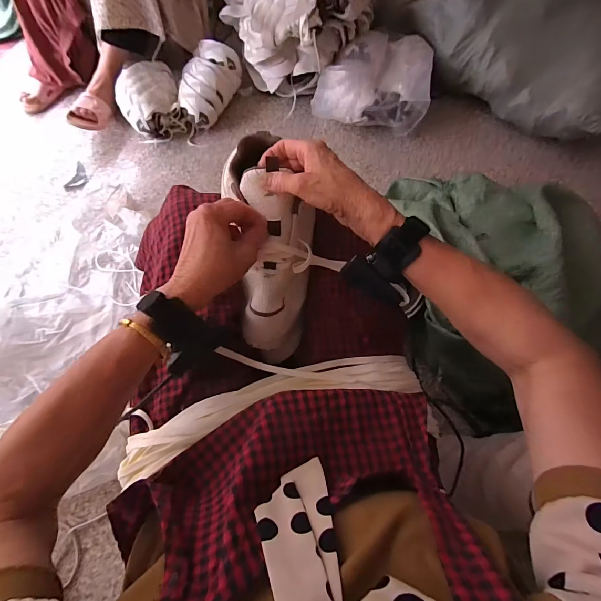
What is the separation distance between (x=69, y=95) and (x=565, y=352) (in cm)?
154.9

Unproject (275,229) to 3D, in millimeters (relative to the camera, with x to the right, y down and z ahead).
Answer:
(-30, -83, 408)

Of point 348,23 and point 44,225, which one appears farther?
point 348,23

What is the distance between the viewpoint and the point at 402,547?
22.3cm

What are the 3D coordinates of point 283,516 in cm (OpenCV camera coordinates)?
(-1.2, 14.9, 23.8)

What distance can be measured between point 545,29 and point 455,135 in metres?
0.339

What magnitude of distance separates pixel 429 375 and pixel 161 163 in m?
0.983

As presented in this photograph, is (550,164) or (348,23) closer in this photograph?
(348,23)

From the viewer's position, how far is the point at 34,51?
1.086 m

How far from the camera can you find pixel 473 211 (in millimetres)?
869

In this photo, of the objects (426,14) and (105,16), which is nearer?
(105,16)

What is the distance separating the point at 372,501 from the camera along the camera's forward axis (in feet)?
0.821

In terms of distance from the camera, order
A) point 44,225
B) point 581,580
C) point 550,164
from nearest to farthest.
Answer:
point 581,580 → point 44,225 → point 550,164

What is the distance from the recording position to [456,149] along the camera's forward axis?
44.56 inches

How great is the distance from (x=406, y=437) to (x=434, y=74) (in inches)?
50.15

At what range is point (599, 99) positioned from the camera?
0.996 metres

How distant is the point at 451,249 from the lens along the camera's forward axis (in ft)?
1.021

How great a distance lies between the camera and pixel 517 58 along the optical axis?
100.8 centimetres

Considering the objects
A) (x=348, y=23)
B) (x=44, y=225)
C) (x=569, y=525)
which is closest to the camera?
(x=569, y=525)

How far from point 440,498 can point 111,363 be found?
0.279m

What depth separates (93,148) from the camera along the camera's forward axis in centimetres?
108.7

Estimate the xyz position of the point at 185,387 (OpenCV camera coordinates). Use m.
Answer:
(-0.131, 0.099, 0.392)

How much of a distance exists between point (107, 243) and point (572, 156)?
1.455 m
